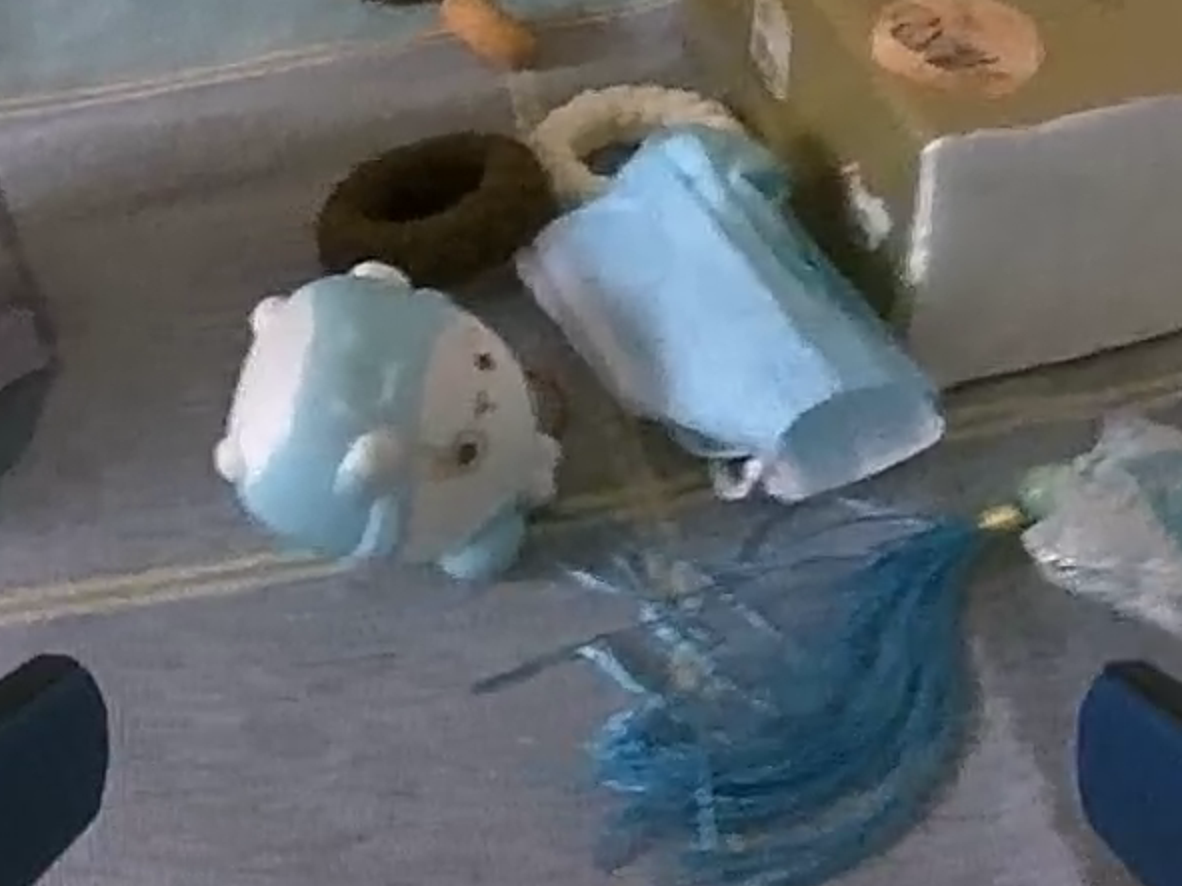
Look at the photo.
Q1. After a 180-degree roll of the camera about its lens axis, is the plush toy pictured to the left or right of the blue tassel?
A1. Right

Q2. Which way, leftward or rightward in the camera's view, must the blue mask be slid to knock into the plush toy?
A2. Leftward

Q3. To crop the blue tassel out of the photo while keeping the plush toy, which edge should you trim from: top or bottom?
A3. Bottom

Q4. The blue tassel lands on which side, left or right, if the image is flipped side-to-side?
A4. Left

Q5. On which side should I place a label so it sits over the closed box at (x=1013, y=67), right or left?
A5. Right

